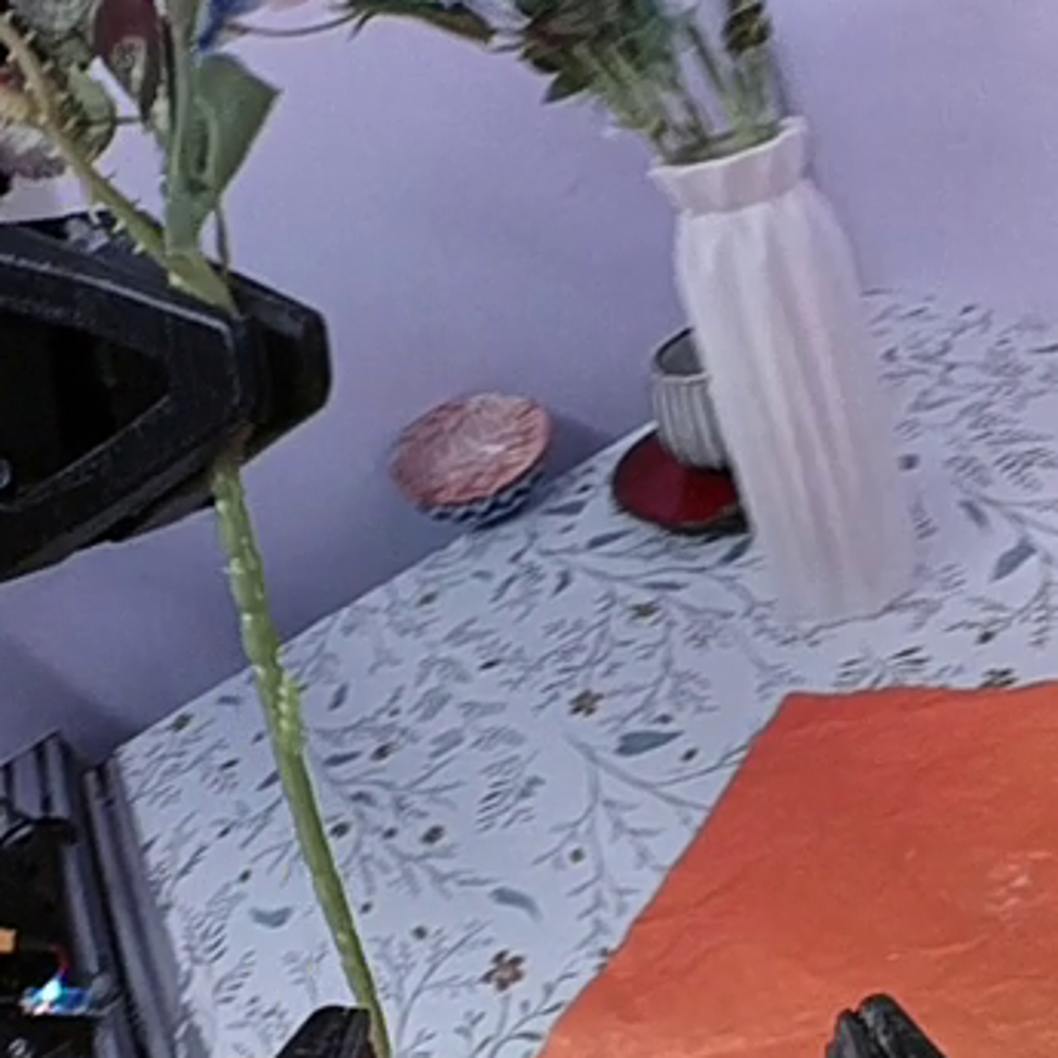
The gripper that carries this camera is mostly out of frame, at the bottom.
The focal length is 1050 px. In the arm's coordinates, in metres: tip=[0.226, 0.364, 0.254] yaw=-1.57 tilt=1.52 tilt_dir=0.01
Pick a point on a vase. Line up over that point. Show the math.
Vase: at (771, 289)
Spot straight below the gripper: below the picture
Gap right in the picture ≈ 0.066 m
Gap up in the picture ≈ 0.365 m
Picture right, in the arm's axes = (cos(yaw), sin(yaw)) = (cos(-1.57), sin(-1.57)) = (0.001, -1.000)
Picture up, in the arm's axes = (-sin(yaw), cos(yaw)) = (1.000, 0.001)
Move = gap right · picture right + gap up · picture up = 0.066 · (0.001, -1.000) + 0.365 · (1.000, 0.001) = (0.365, -0.066) m
New position = tip + move = (0.226, 0.364) + (0.365, -0.066) = (0.591, 0.298) m
Length of the move = √(0.365² + (-0.066)²) = 0.371 m
Already lined up (within 0.02 m)? 0.371 ≥ 0.02, so no
